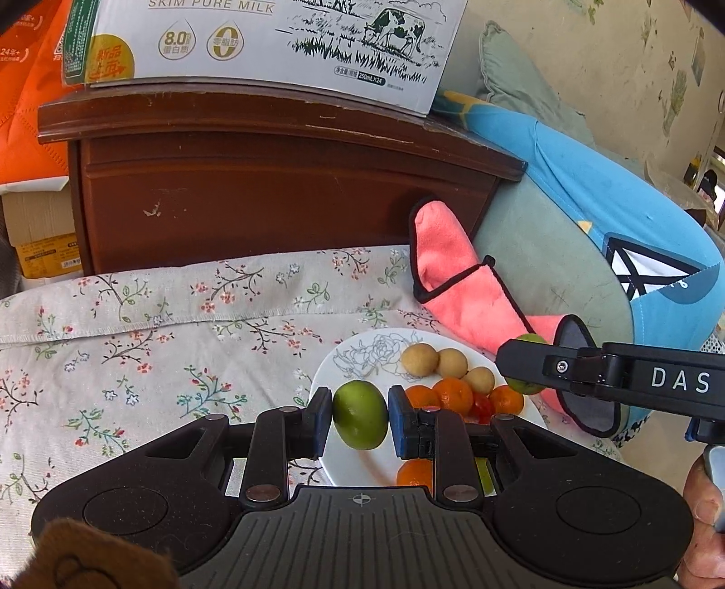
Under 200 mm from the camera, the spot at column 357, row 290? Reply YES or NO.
NO
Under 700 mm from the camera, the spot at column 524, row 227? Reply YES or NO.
YES
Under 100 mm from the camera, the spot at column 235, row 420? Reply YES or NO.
NO
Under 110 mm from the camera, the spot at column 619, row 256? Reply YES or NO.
NO
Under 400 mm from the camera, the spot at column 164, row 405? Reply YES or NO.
YES
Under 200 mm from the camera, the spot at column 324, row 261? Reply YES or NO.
NO
